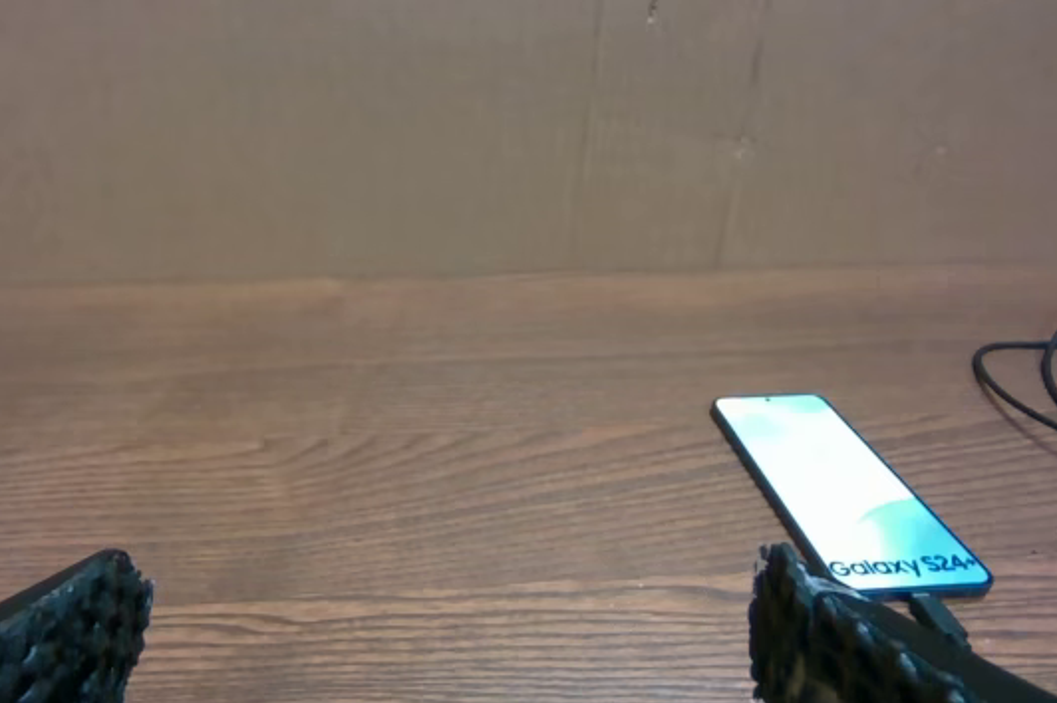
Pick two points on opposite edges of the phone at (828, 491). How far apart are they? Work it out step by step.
Actual size ≈ 15.5 cm
Edges: (738, 397), (927, 593)
Apparent size = √((927 - 738)² + (593 - 397)²) = 272 px
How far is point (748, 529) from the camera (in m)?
0.334
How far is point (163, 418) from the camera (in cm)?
42.2
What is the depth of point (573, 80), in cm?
55.0
